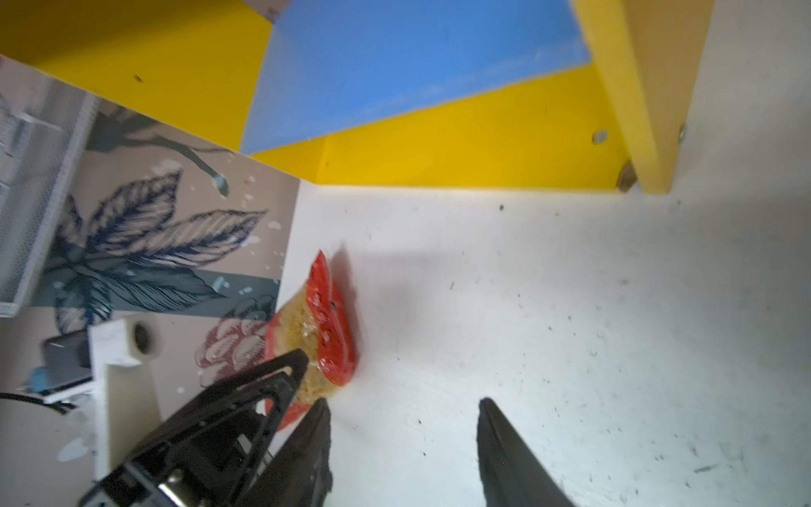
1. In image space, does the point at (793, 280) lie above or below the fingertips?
Above.
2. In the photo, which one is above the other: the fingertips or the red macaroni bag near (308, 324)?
The red macaroni bag near (308, 324).
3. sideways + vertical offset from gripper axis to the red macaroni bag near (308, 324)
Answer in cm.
Left: 12.9 cm and down: 17.8 cm.
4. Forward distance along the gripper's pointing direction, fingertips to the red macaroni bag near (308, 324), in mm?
249 mm.
